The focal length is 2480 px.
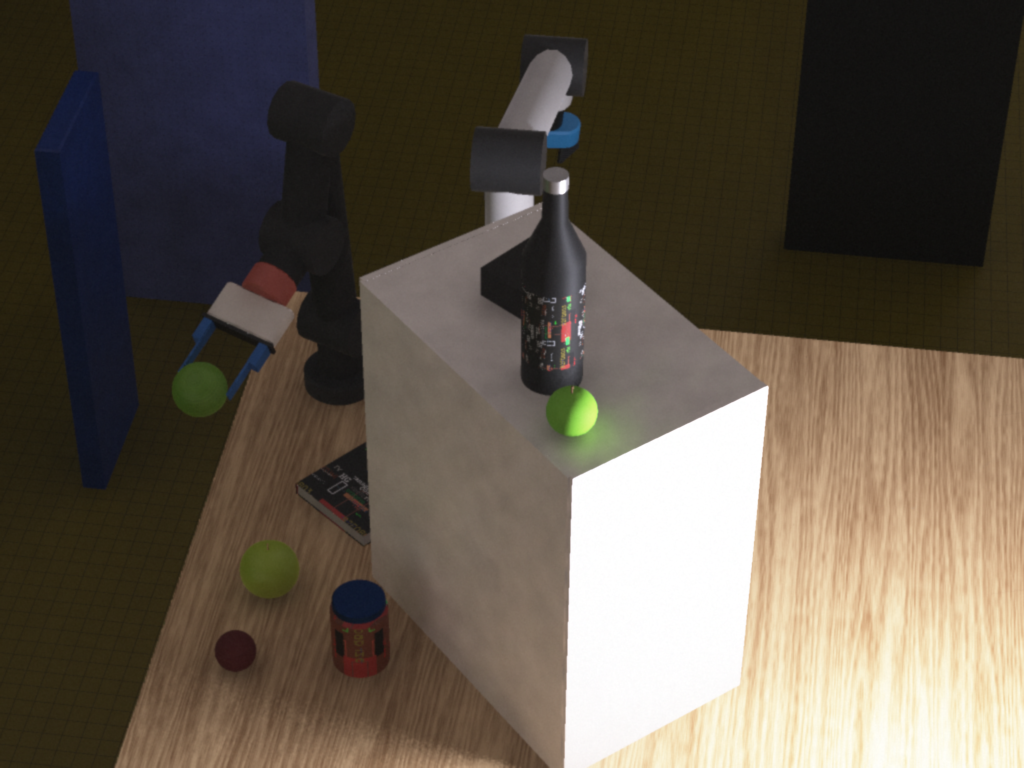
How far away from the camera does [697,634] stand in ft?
10.596

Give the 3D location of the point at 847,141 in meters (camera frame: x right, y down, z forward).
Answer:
(0.731, -0.529, 5.398)

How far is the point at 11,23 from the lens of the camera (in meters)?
6.321

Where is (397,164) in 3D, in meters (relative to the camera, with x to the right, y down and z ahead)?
(-0.271, -0.519, 5.859)

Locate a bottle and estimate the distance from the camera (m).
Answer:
[553,294], 2.900 m

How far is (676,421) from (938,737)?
0.650 metres

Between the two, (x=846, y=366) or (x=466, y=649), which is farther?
(x=846, y=366)

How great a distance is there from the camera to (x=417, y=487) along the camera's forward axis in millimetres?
3264

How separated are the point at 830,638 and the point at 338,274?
89.3 cm

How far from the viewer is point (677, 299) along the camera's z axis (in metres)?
5.473

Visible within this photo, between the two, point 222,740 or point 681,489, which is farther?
point 222,740

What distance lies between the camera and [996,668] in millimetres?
3386

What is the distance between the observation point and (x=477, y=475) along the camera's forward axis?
3.094 m

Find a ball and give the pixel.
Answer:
(235,650)

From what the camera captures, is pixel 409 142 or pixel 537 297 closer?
pixel 537 297

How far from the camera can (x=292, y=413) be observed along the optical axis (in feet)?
12.409

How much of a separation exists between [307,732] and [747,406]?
760mm

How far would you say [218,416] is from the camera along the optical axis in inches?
203.35

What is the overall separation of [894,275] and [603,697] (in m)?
2.559
